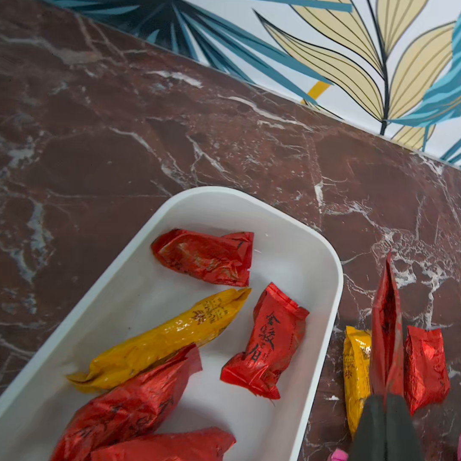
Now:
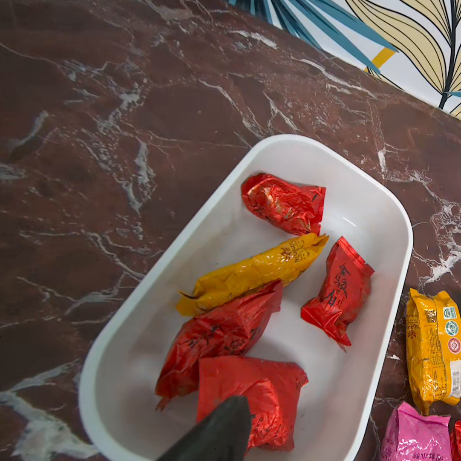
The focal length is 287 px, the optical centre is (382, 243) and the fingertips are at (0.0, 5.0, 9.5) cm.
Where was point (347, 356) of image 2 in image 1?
[278, 409]
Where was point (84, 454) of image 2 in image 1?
out of view
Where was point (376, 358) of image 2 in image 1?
[301, 413]
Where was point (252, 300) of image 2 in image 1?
[159, 372]
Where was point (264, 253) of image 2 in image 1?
[173, 320]
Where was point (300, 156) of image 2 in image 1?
[220, 206]
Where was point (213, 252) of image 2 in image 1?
[125, 316]
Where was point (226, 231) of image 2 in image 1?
[139, 292]
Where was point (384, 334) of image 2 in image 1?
[310, 385]
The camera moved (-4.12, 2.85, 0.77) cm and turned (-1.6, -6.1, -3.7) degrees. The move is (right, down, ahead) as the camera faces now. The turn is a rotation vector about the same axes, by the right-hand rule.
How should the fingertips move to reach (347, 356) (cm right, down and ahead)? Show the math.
Same point in image 1: (278, 409)
Lens distortion: small
Without the rotation = (278, 409) rotated by (1.6, 6.1, 3.7) degrees = (303, 387)
Shift in x = 303 − 347 = -44 px
Pixels from centre = 303 − 382 = -79 px
Depth = (focal length × move right − pixels from centre × move ahead) / shift = (287 × (-4.12) − (-79) × 0.77) / (-44) = (-1182.44 − (-60.83)) / (-44) = -1121.61 / (-44) = 25.5 cm
Right of the camera ≈ -3.1 cm
Down from the camera ≈ 9.4 cm
From the fingertips = (right, down, depth) − fingertips = (-3.1, 9.4, 25.5) − (0.0, 5.0, 9.5) = (-3.1, 4.4, 16.0) cm
Would closing now pinch that exact spot? no
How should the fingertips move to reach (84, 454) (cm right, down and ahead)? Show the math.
Same point in image 1: out of view, so can't triangulate
Depth by eye ≈ 17.6 cm
Right of the camera ≈ -18.4 cm
Down from the camera ≈ 12.1 cm
From the fingertips = (right, down, depth) − fingertips = (-18.4, 12.1, 17.6) − (0.0, 5.0, 9.5) = (-18.4, 7.1, 8.1) cm
Would closing now pinch that exact spot? no
